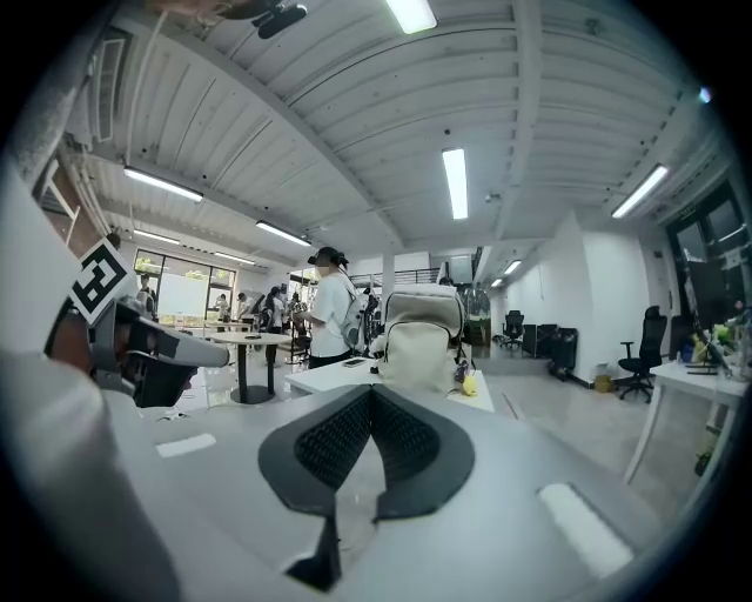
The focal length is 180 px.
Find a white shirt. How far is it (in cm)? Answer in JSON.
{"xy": [333, 298], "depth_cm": 123.9}
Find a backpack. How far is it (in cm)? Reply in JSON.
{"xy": [424, 316], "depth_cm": 67.1}
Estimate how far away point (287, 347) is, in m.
4.190
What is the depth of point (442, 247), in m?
3.667
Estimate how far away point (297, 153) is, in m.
1.658
